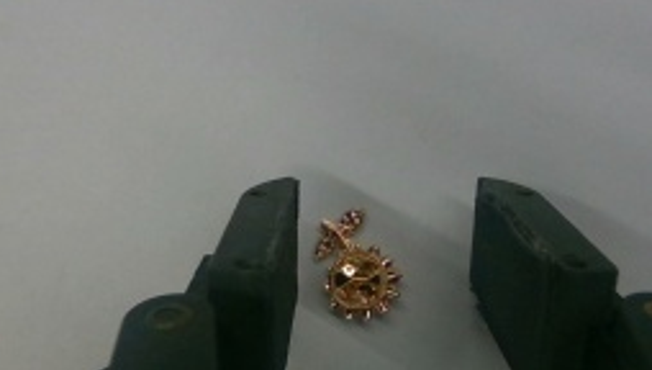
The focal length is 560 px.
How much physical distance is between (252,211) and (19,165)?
0.071 meters

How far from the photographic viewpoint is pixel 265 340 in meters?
0.070

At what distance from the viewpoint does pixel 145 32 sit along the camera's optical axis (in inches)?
4.98

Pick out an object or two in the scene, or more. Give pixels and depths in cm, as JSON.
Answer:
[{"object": "small gold sun-shaped ornament", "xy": [363, 281], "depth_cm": 11.1}]

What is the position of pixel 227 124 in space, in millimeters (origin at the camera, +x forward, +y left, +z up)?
(121, 21, 13)

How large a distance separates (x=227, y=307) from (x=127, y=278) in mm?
57

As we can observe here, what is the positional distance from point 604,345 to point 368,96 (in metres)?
0.069

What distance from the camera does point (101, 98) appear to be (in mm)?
125

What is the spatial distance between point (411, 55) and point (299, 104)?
2.6 cm

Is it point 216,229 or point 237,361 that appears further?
point 216,229

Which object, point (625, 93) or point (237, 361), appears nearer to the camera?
point (237, 361)

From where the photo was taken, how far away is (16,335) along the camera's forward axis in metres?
0.119

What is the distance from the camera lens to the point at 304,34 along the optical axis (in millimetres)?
122

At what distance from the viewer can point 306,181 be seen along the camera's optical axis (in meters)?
0.116

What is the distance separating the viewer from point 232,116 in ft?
0.396

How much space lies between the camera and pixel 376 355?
0.109 m

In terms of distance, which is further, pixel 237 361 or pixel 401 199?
pixel 401 199

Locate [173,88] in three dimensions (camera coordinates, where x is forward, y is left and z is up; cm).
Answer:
(12.3, 3.4, 2.1)
